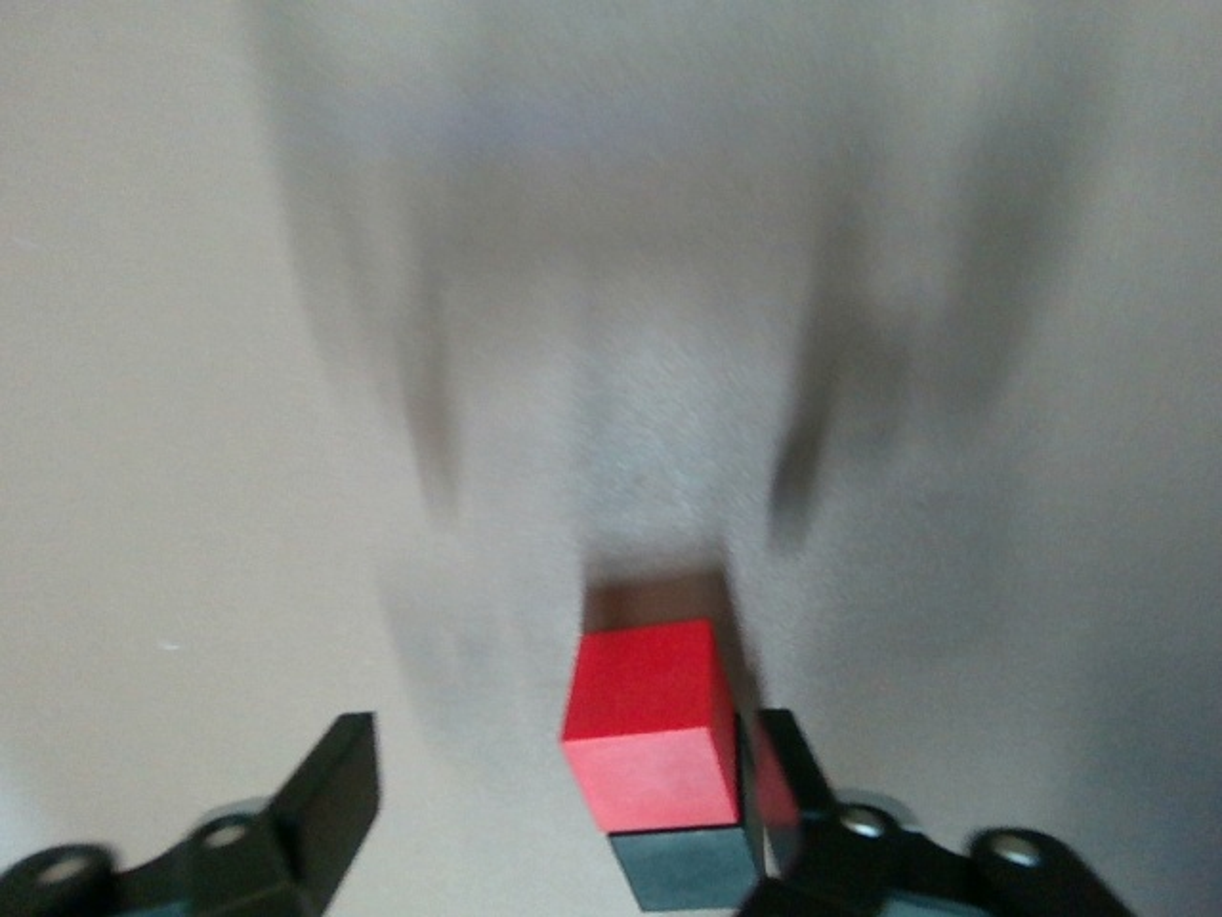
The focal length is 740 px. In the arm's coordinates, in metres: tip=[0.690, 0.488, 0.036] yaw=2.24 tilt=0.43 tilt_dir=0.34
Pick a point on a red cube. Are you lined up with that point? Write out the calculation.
Red cube: pixel (646, 736)
Going straight down, the gripper lands at: (586, 646)
Gap right in the picture ~ 0.019 m
Gap up in the picture ~ 0.012 m, ignoring height (the point only appears below the landing spot because of the viewpoint)
Picture right, in the arm's axes = (cos(yaw), sin(yaw)) = (cos(2.24), sin(2.24)) = (-0.620, 0.784)
Picture up, in the arm's axes = (-sin(yaw), cos(yaw)) = (-0.784, -0.620)
Move = gap right * picture right + gap up * picture up = 0.019 * (-0.620, 0.784) + 0.012 * (-0.784, -0.620) = (-0.021, 0.007) m
Target = tip + move = (0.690, 0.488) + (-0.021, 0.007) = (0.669, 0.495) m
Length of the move = sqrt((-0.021)**2 + 0.007**2) = 0.022 m
Lined up (within 0.02 m)? 0.022 >= 0.02, so no
